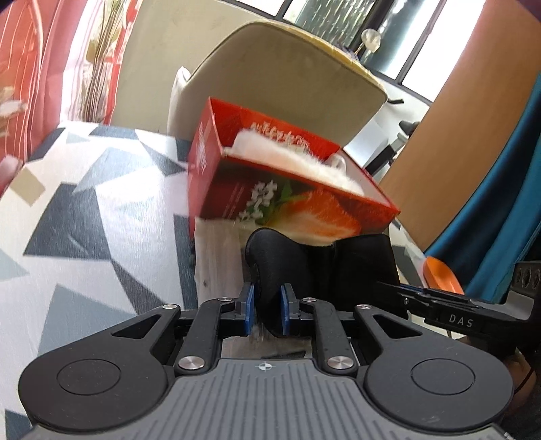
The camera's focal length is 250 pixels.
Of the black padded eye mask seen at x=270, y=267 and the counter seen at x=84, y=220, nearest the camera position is the black padded eye mask.
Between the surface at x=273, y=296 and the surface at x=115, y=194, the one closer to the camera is the surface at x=273, y=296.
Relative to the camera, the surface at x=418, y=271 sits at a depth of 21.4 in.
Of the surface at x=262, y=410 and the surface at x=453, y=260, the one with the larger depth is the surface at x=453, y=260.
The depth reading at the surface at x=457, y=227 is 23.4 in.
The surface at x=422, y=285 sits 19.8 in from the camera.
